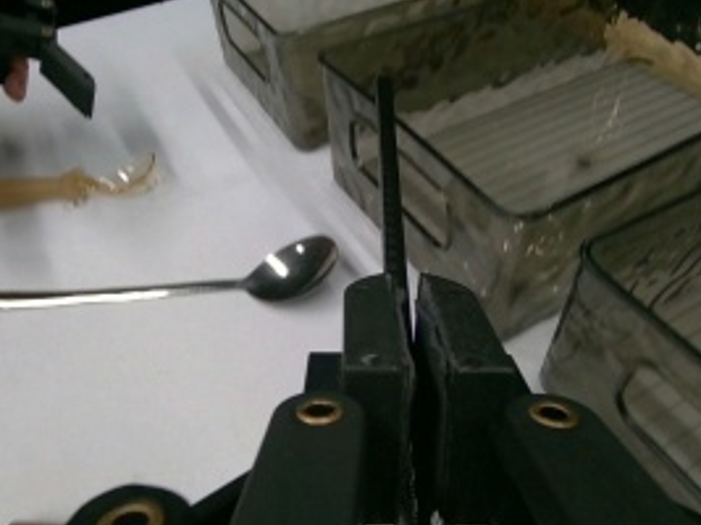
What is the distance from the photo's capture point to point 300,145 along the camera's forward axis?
0.362 meters

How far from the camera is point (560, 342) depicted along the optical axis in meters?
0.209

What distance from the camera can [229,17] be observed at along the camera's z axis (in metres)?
0.385

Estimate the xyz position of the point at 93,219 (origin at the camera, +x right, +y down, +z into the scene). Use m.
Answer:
(-0.151, -0.025, 0.334)

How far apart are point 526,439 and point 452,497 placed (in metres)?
0.017

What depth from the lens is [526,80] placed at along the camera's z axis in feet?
1.241

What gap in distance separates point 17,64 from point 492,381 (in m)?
0.357

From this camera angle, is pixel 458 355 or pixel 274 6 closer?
pixel 458 355

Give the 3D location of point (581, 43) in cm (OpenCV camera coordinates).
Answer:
(15.3, -14.5, 38.2)

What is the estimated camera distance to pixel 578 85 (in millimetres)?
395

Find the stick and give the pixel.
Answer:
(389,171)

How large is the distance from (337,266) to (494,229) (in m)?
0.103

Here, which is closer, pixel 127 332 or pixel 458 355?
pixel 458 355

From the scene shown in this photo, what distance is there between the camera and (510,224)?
0.202m

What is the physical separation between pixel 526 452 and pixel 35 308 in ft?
0.947

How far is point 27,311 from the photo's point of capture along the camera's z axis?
0.287m

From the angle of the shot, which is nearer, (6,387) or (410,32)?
(6,387)

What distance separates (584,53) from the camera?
0.391m
